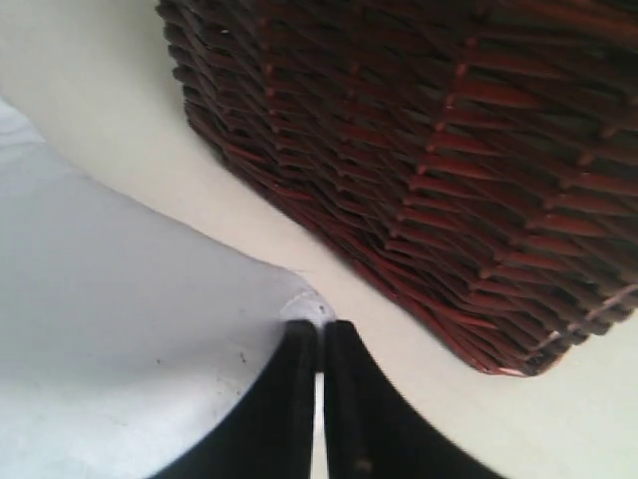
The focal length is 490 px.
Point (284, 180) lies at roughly 0.294 m from the camera.
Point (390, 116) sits 0.187 m from the camera.
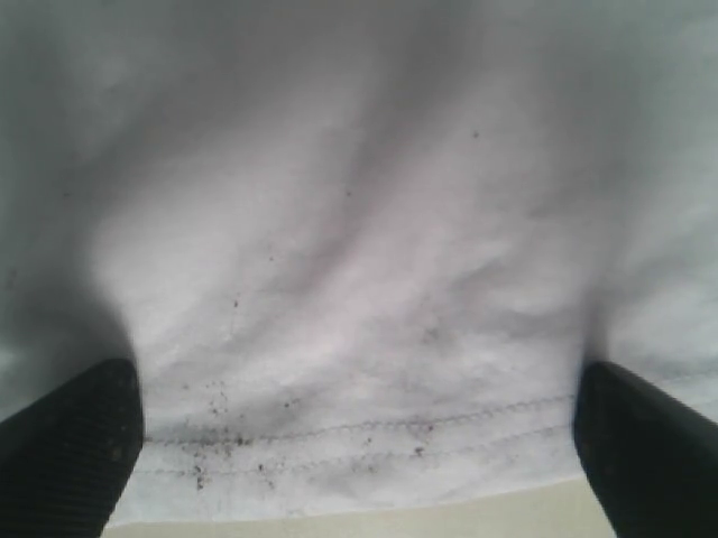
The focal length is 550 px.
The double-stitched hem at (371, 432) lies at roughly 0.121 m from the camera.
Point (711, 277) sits 0.114 m from the camera.
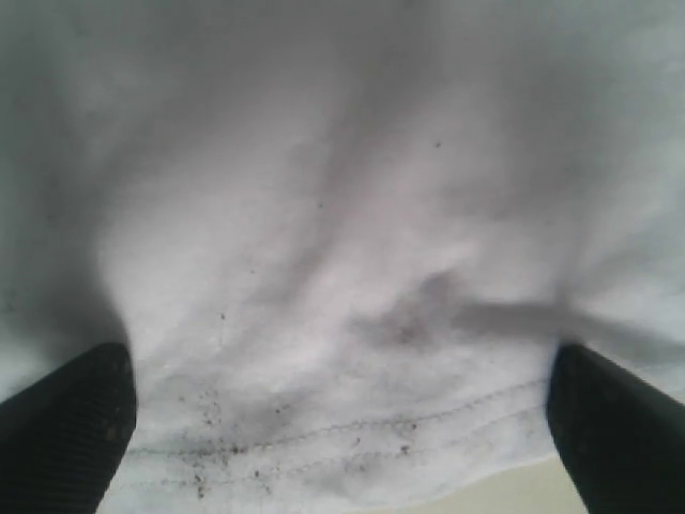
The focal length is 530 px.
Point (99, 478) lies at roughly 0.104 m from the camera.
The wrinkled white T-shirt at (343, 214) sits 0.115 m from the camera.
